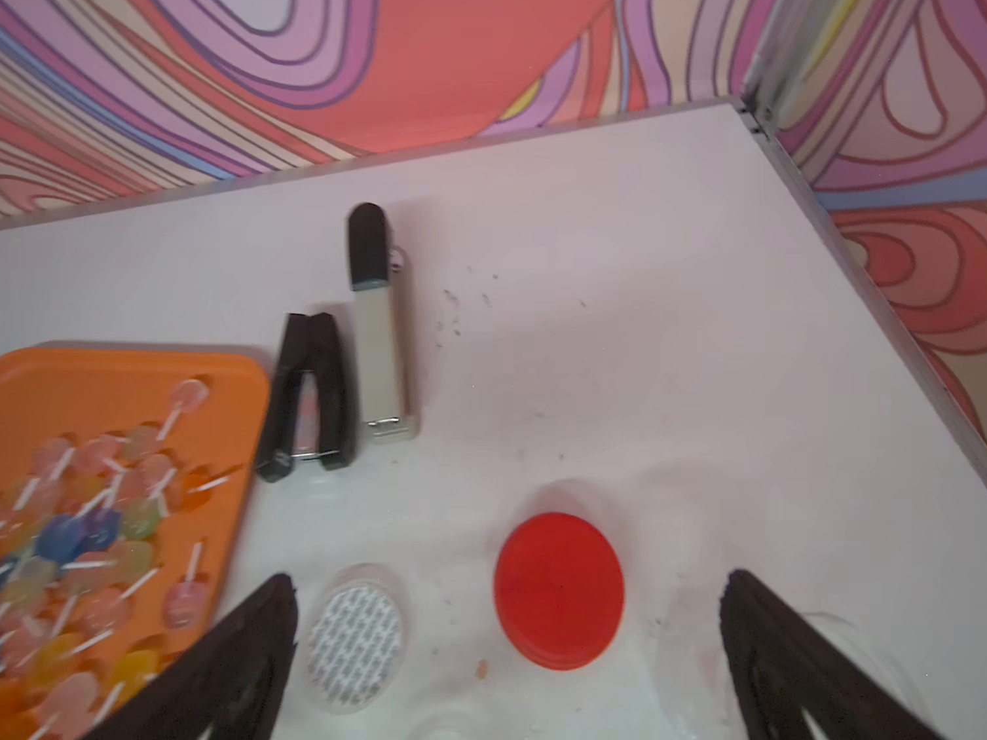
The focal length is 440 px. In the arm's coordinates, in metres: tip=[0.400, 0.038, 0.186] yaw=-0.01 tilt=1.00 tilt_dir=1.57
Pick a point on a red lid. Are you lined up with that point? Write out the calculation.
Red lid: pixel (558, 589)
Where the gripper would land if lowered straight down: (520, 614)
Offset right in the image ≈ 0.019 m
Offset up in the image ≈ 0.010 m
Image right, in the arm's axes = (cos(yaw), sin(yaw)) = (cos(-0.01), sin(-0.01)) = (1.000, -0.010)
Image up, in the arm's axes = (-sin(yaw), cos(yaw)) = (0.010, 1.000)
Move = offset right · image right + offset up · image up = 0.019 · (1.000, -0.010) + 0.010 · (0.010, 1.000) = (0.019, 0.010) m
Target = tip + move = (0.400, 0.038) + (0.019, 0.010) = (0.419, 0.048) m
Distance to move = √(0.019² + 0.010²) = 0.021 m
Lined up (within 0.02 m)? 0.021 ≥ 0.02, so no
